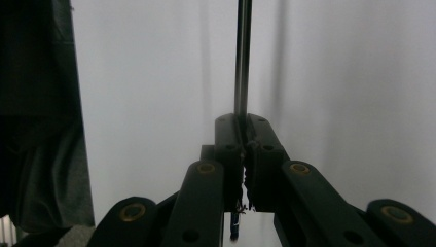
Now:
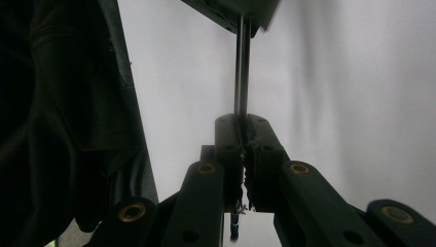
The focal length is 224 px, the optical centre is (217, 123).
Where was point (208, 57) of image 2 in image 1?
[174, 15]
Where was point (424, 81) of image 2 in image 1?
[391, 73]
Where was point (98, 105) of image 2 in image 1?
[15, 56]
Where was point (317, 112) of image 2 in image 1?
[289, 94]
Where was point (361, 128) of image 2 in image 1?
[330, 114]
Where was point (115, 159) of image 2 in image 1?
[34, 131]
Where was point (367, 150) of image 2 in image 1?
[334, 138]
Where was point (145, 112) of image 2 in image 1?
[84, 73]
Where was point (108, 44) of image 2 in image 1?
out of view
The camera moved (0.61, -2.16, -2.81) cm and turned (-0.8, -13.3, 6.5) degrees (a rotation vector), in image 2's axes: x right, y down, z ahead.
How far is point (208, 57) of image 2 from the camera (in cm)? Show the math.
In image 1: (174, 15)
Lens distortion: small
Without the rotation = (174, 15) rotated by (0.8, 13.3, -6.5) degrees = (214, 16)
Shift in y = 16 - 57 = -41 px
Pixels from centre = 16 - 123 = -107 px
Depth = (focal length × move down - pixels from centre × move ahead) / shift = (224 × (-2.16) - (-107) × (-2.81)) / (-41) = (-483.84 - 300.67) / (-41) = -784.51 / (-41) = 19.1 cm
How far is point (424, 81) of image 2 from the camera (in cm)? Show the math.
In image 1: (391, 73)
Lens distortion: small
Without the rotation = (391, 73) rotated by (0.8, 13.3, -6.5) degrees = (486, 29)
Shift in x = 486 - 424 = 62 px
Pixels from centre = 486 - 217 = 269 px
Depth = (focal length × move right - pixels from centre × move ahead) / shift = (224 × 0.61 - 269 × (-2.81)) / 62 = (136.64 - (-755.89)) / 62 = 892.53 / 62 = 14.4 cm
